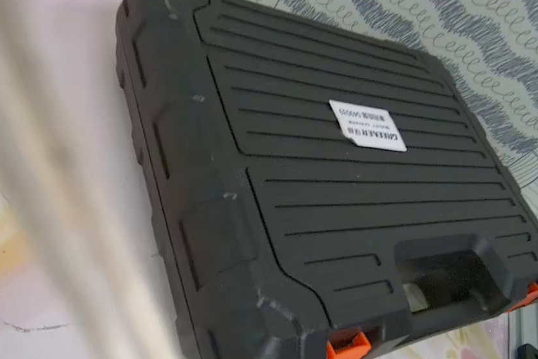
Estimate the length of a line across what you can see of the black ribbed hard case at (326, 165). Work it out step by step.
Physical span ≈ 26.6 cm
Endpoints: (276, 10), (387, 351)
Span in the image = √((387 - 276)² + (351 - 10)²) = 359 px
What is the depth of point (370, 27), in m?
0.532
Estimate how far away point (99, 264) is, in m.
0.267
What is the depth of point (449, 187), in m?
0.371
